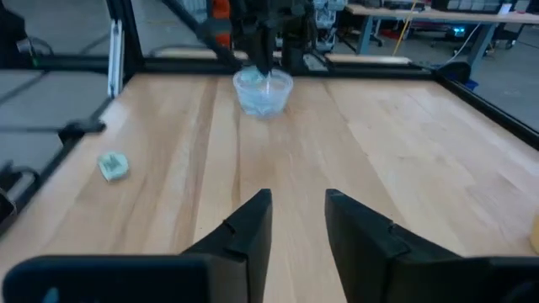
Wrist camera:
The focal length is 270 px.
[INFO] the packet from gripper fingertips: 32 cm
